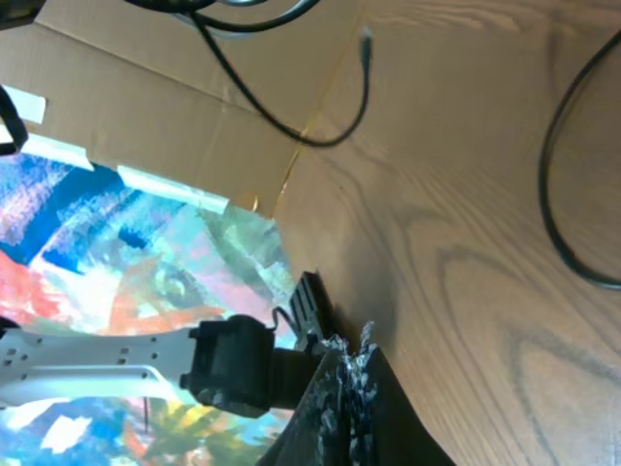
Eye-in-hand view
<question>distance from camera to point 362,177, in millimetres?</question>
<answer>Around 597 mm</answer>
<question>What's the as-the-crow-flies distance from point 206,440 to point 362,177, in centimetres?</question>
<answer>Around 106.0 cm</answer>
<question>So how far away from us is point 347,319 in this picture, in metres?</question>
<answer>Around 0.520 m</answer>
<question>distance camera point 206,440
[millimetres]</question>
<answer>Around 1288 mm</answer>
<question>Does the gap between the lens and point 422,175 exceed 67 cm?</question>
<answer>Nope</answer>
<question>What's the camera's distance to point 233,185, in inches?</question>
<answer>Around 37.6 in</answer>
